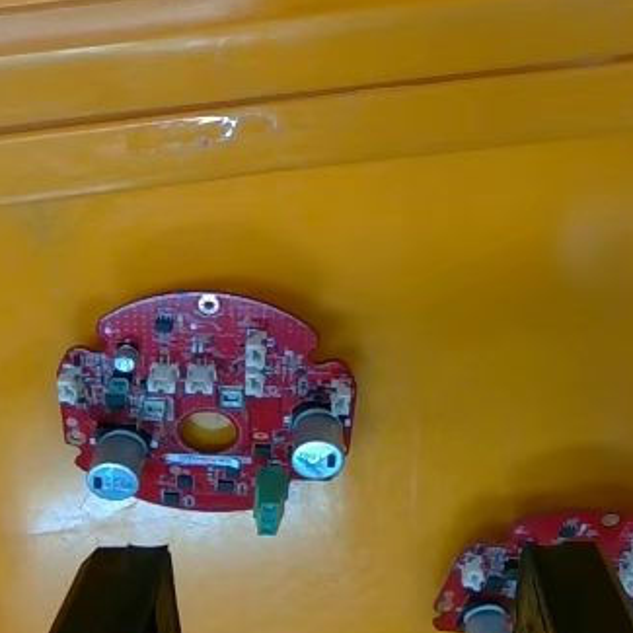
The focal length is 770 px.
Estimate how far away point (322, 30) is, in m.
0.151
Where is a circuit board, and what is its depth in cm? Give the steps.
Pixel: (156, 371)
Opposite edges: (59, 402), (353, 402)
Span in the image = 353 - 59 = 294 px
Physical span ≈ 8.9 cm
Distance = focal length · physical span / span in the image = 770 · 8.9 / 294 = 23.3 cm
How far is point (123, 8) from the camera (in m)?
0.207
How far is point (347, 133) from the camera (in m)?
0.158
